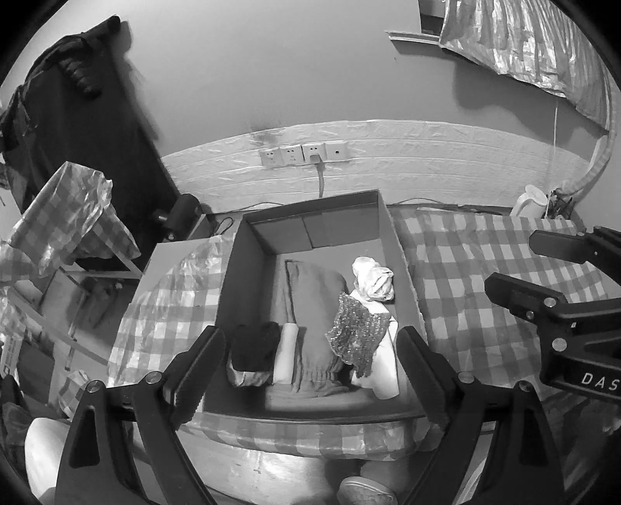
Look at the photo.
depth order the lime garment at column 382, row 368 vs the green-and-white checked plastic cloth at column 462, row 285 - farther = the green-and-white checked plastic cloth
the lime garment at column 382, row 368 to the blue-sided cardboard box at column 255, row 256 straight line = 11 inches
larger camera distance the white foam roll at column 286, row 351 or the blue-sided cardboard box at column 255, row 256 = the blue-sided cardboard box
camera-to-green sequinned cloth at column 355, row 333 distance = 11 inches
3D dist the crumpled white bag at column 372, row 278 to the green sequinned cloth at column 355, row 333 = 3 inches
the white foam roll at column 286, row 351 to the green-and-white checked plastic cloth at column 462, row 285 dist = 12 inches
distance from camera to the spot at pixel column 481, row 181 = 30 inches
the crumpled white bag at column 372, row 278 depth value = 12 inches
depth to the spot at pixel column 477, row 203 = 33 inches
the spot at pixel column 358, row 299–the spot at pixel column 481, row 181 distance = 34 inches
